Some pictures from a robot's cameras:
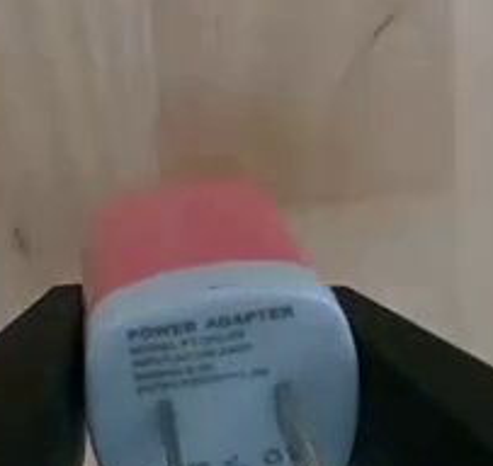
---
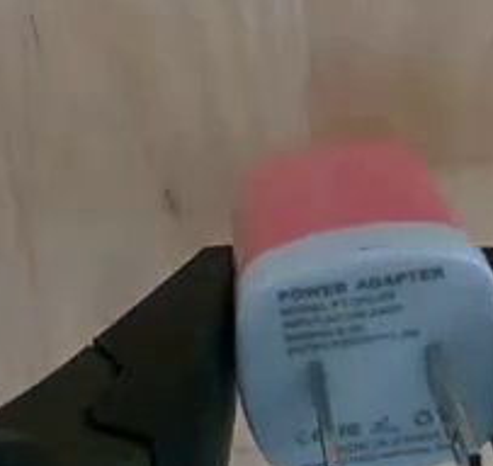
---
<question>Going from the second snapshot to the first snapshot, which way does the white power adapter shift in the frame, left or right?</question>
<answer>left</answer>
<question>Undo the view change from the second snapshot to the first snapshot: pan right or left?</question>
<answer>left</answer>
